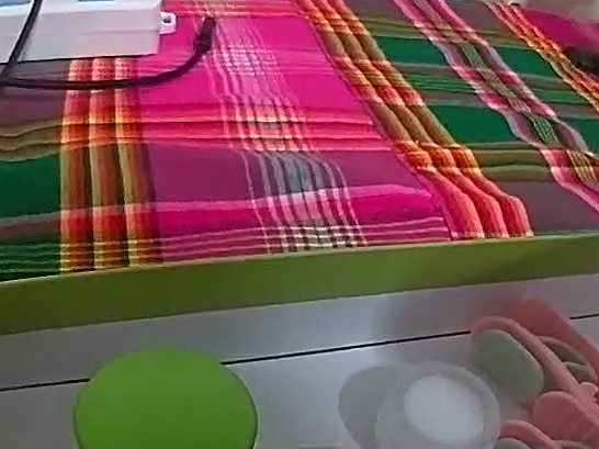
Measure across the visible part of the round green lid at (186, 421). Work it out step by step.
Physical size ≈ 3.4 cm
Edge pixels: (72, 421), (257, 421)
Size in the image = 257 - 72 = 185 px
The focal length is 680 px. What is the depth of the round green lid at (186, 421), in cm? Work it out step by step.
Depth = focal length × physical size / size in the image = 680 × 3.4 / 185 = 12.5 cm
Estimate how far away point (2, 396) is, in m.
0.15
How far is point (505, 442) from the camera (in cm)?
15.2
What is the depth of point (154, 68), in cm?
27.7
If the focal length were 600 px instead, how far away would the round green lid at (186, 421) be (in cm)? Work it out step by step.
Depth = focal length × physical size / size in the image = 600 × 3.4 / 185 = 11.0 cm
